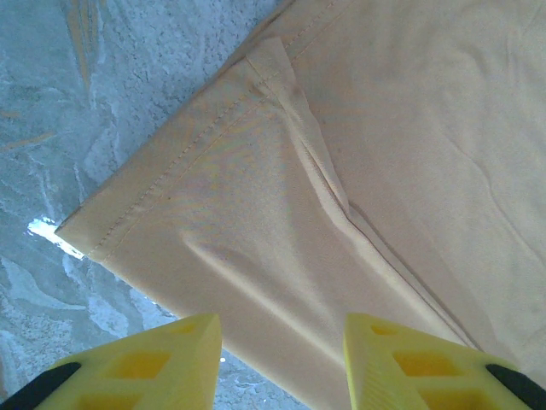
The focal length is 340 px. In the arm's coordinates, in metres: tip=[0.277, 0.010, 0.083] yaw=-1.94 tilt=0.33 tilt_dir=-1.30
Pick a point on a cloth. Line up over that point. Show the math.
Cloth: at (355, 168)
Going straight down, the gripper lands at: (242, 244)
Gap right in the picture ≈ 0.057 m
Gap up in the picture ≈ 0.034 m
Picture right, in the arm's axes = (cos(yaw), sin(yaw)) = (cos(-1.94), sin(-1.94)) = (-0.361, -0.933)
Picture up, in the arm's axes = (-sin(yaw), cos(yaw)) = (0.933, -0.361)
Move = gap right · picture right + gap up · picture up = 0.057 · (-0.361, -0.933) + 0.034 · (0.933, -0.361) = (0.011, -0.065) m
Goal = tip + move = (0.277, 0.010) + (0.011, -0.065) = (0.288, -0.055) m
Distance to move = √(0.011² + (-0.065)²) = 0.066 m
Lined up before the move (within 0.02 m)? 0.066 ≥ 0.02, so no
